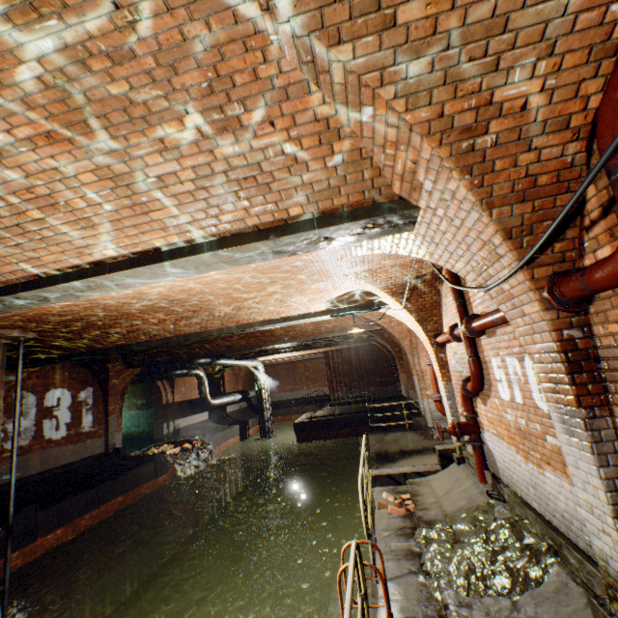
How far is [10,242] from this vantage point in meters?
3.22

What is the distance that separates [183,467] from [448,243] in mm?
17682

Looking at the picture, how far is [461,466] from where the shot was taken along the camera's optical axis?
679 centimetres

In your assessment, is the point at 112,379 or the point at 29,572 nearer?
the point at 29,572

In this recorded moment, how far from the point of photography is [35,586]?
870 cm

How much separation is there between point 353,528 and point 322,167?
18.1 metres

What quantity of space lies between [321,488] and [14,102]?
21.4m

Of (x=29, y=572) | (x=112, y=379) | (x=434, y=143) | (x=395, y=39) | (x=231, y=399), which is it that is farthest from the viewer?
(x=231, y=399)

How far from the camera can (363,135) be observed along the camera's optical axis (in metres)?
2.44

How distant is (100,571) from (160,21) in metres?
15.3

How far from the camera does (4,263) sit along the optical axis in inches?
138

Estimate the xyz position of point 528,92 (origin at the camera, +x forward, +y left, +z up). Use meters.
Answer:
(2.04, -1.45, 1.43)

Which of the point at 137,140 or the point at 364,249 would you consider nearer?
the point at 137,140

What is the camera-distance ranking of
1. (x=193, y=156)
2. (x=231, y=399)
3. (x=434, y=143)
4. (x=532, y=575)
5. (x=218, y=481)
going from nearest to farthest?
(x=434, y=143), (x=193, y=156), (x=532, y=575), (x=218, y=481), (x=231, y=399)

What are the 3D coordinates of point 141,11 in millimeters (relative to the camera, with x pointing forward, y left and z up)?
(1603, 869, 1545)

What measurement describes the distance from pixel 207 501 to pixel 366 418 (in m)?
10.3

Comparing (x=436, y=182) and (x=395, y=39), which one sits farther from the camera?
(x=436, y=182)

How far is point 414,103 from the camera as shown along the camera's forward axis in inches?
81.7

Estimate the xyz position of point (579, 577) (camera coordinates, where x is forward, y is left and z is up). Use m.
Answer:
(3.14, -2.75, -2.73)

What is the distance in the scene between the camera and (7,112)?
203 centimetres

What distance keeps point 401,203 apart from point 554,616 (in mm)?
4241

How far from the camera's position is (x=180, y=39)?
1.75m

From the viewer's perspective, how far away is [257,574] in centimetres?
1362
